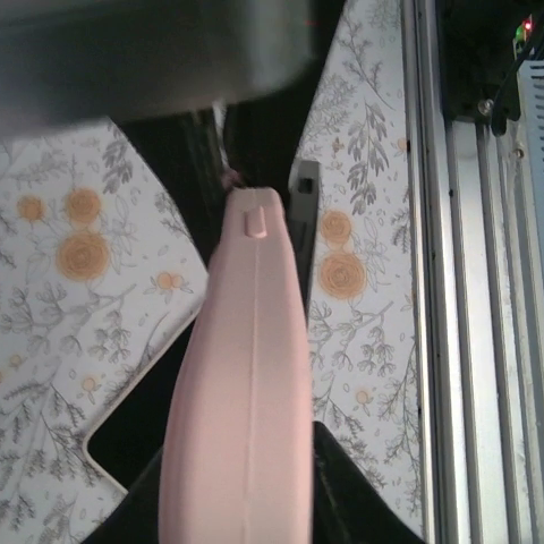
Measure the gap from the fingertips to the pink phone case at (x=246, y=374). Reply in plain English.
Right now, the pink phone case at (x=246, y=374) is 3.3 cm from the gripper tips.

